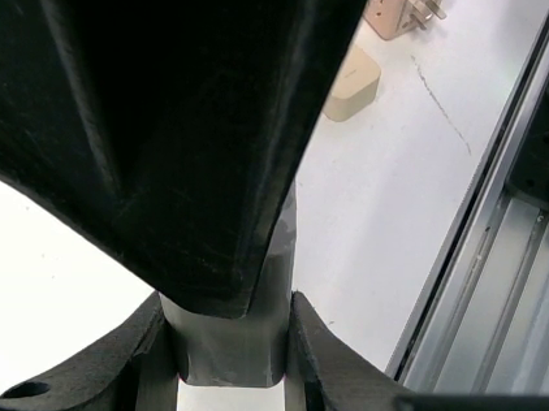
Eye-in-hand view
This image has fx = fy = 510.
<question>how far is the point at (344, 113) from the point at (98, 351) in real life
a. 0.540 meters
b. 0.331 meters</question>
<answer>b.</answer>
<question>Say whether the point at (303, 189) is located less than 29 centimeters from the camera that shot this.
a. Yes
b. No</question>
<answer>b.</answer>
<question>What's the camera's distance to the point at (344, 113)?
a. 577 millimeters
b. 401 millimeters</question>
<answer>b.</answer>
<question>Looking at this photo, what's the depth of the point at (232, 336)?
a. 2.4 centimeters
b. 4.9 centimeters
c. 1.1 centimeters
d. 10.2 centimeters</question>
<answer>d.</answer>
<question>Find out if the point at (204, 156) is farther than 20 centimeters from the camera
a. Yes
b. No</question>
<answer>b.</answer>
